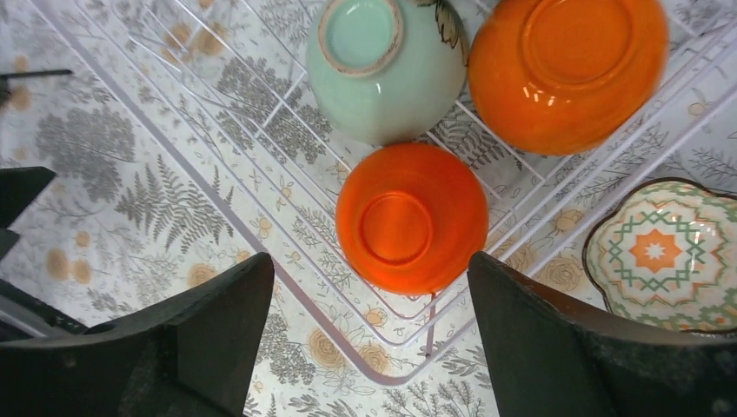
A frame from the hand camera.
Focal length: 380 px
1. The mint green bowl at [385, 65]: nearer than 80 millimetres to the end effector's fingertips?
no
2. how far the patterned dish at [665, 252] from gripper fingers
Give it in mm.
roughly 227 millimetres
